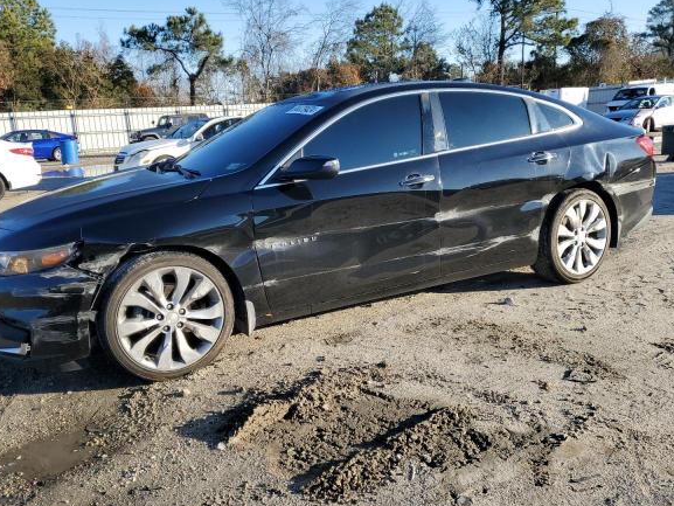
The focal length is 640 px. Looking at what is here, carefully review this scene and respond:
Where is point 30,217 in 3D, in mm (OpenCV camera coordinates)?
(-1843, -211, 3795)

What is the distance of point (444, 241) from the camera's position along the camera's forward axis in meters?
4.57

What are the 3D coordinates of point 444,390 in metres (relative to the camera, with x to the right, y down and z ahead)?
(0.59, 0.75, 3.49)

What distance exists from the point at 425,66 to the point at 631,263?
39.0 metres

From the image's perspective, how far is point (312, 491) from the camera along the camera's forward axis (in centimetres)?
264

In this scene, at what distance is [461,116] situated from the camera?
4766 mm

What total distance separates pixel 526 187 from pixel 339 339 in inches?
73.6

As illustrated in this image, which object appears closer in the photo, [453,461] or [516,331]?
[453,461]

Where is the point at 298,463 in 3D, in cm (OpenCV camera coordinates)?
(-17, 95, 286)

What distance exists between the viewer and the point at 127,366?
3630mm

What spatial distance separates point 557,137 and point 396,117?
4.84 ft

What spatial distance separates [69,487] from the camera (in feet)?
9.07

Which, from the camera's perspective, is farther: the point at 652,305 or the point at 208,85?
the point at 208,85

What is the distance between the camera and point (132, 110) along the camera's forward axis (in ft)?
121

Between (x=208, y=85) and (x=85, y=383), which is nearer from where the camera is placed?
(x=85, y=383)

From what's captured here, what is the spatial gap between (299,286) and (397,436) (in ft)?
4.55

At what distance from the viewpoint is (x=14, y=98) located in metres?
40.8

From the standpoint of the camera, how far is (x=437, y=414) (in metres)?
3.16

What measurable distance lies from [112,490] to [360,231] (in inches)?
86.9

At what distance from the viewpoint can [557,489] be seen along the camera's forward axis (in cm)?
261

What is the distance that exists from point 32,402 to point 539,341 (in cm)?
313

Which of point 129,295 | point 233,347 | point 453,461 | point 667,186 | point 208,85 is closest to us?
point 453,461

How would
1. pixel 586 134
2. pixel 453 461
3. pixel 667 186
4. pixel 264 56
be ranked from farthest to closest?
pixel 264 56
pixel 667 186
pixel 586 134
pixel 453 461
